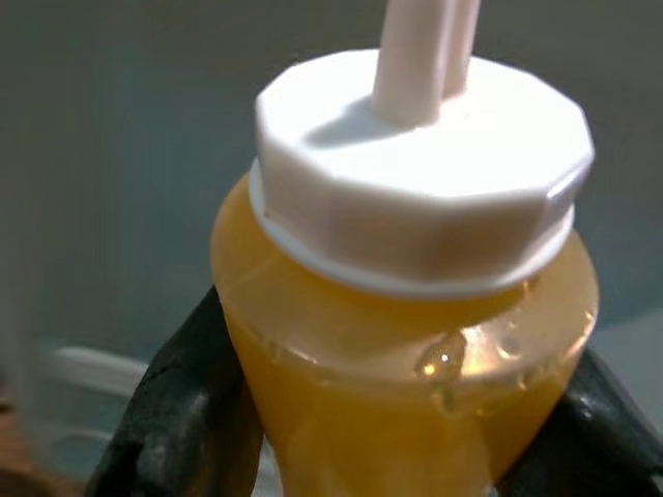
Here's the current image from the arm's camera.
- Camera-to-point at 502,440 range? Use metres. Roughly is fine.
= 0.06
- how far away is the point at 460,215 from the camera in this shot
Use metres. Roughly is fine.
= 0.06
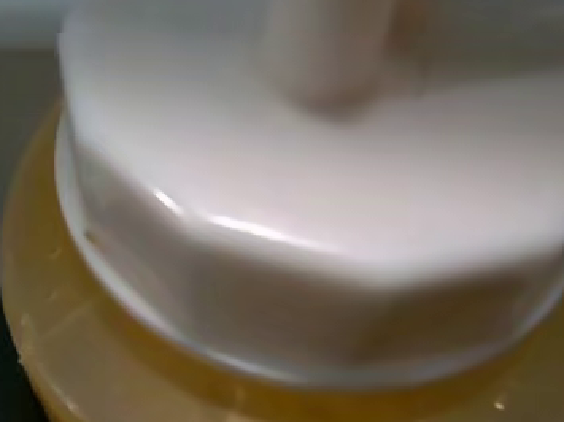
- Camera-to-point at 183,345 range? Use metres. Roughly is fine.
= 0.05
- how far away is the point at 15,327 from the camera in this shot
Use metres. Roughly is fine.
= 0.06
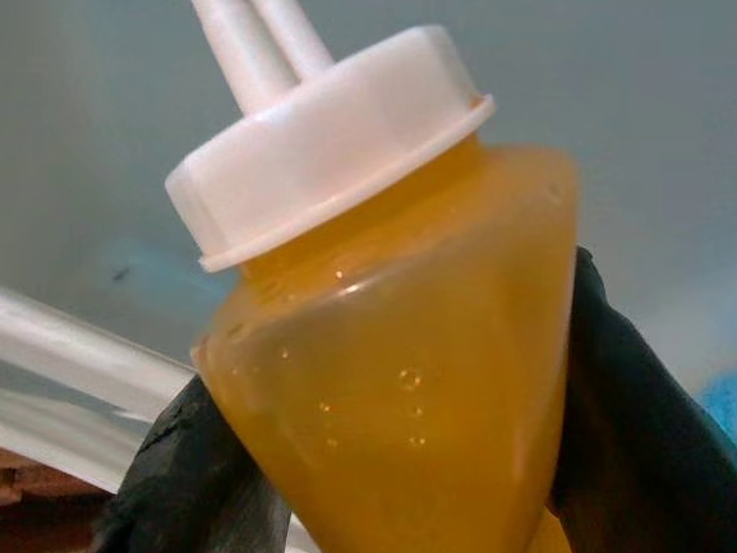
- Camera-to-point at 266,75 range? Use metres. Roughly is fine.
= 0.06
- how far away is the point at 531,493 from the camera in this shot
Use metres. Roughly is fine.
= 0.06
